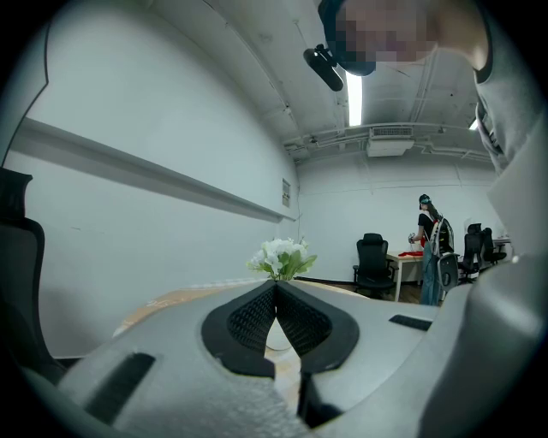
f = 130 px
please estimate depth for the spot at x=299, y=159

About 315 centimetres

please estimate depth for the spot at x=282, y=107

About 165 centimetres

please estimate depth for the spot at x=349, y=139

About 226 centimetres

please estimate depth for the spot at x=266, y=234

About 213 centimetres

